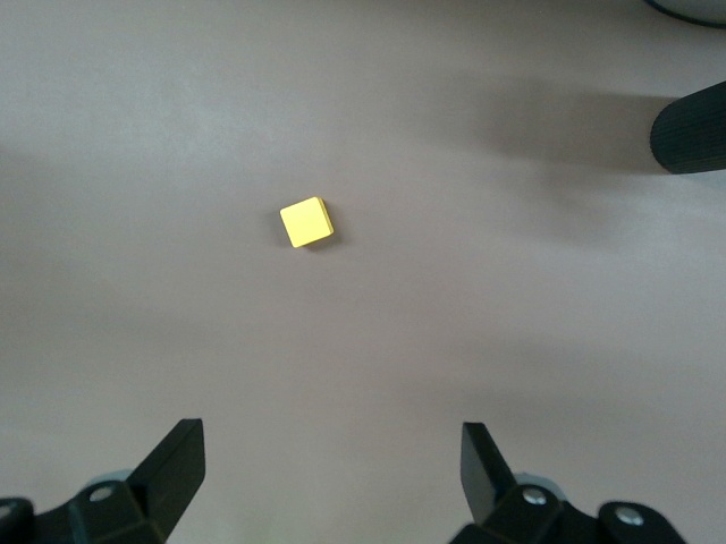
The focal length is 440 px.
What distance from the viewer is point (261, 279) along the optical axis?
23.36 inches

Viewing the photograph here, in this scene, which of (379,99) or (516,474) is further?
(516,474)

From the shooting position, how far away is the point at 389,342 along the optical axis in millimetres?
601

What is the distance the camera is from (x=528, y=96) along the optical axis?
552 millimetres

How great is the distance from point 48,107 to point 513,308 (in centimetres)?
66.8

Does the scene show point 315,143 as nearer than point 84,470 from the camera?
Yes

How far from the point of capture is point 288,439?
0.625m

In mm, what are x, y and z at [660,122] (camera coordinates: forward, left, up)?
(533, -361, 185)

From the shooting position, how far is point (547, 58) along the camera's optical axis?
0.545 m

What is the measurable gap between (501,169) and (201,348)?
472 millimetres

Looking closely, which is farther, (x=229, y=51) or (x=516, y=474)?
(x=516, y=474)

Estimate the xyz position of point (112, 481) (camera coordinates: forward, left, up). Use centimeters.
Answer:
(11.4, 6.7, -5.5)

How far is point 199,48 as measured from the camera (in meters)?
0.553

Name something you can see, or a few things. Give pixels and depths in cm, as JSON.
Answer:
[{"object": "yellow block", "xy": [306, 221], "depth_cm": 53.2}]

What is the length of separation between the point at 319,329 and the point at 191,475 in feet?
1.510

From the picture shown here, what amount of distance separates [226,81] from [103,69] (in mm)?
160

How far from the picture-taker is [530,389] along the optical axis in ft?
1.985

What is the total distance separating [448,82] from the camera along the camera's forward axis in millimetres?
552
